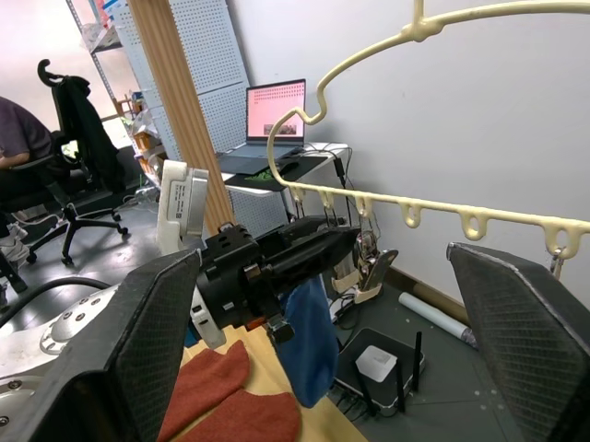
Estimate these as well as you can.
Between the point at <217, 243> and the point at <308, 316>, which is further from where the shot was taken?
The point at <308, 316>.
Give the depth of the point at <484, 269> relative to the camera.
About 8.9 cm.
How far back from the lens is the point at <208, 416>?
About 39.0 cm.
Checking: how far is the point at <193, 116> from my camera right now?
About 48.0 cm.
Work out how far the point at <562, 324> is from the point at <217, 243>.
About 20.2 cm.
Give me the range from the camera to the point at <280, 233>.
About 27.0 cm.
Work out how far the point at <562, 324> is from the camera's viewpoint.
About 6.3 cm.
